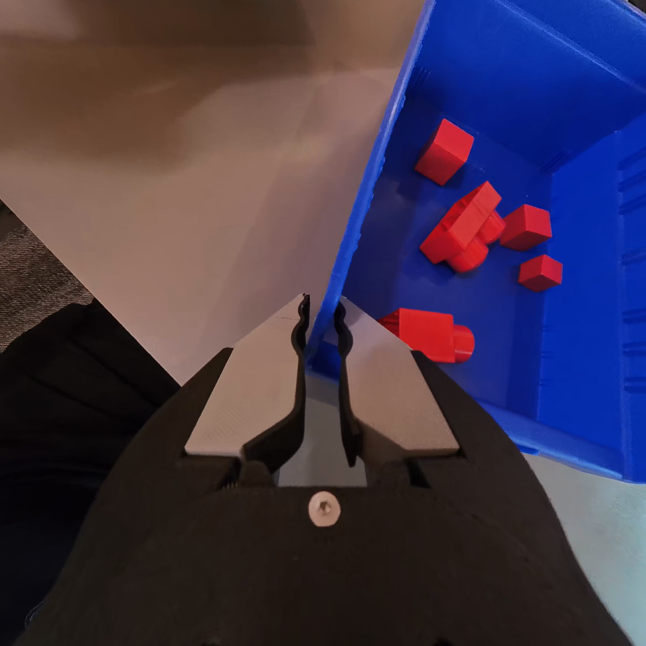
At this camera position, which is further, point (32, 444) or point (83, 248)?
point (32, 444)

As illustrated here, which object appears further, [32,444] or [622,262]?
[32,444]

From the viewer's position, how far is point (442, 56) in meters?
0.227

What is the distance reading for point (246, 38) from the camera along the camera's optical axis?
9.06 inches

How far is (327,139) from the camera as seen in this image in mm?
226

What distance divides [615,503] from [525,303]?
16.7cm

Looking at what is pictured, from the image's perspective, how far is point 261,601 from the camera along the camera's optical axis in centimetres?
4.0

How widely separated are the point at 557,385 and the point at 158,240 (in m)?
0.301

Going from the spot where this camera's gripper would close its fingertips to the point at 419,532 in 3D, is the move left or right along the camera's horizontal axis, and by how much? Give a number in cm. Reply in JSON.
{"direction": "right", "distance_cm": 1.7}

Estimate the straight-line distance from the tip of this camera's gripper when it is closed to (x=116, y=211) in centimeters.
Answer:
14.4

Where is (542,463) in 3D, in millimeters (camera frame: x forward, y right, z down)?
(203, 164, 105)

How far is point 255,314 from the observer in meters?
0.179

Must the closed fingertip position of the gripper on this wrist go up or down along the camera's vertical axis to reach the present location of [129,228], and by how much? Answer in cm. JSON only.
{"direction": "up", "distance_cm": 4.6}

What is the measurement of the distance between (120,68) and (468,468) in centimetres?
31.2

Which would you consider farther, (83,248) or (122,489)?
(83,248)

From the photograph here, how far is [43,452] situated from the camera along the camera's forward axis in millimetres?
246

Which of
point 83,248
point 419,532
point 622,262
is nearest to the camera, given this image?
point 419,532

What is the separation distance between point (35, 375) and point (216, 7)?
15.22 inches

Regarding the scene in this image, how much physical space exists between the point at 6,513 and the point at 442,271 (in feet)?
1.211

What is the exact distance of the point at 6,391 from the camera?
0.272 m

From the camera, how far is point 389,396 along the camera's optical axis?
0.077 metres

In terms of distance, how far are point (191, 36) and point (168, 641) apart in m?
0.338

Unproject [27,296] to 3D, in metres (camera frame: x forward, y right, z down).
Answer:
(0.797, -0.871, -0.079)

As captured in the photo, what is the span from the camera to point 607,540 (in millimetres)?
200

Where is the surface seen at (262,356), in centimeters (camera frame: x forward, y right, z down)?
(9.1, -2.0, 1.1)

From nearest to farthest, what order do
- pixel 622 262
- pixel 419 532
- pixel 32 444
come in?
pixel 419 532 < pixel 622 262 < pixel 32 444

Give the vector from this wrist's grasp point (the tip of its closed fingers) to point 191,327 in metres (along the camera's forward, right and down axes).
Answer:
(0.015, -0.081, 0.017)
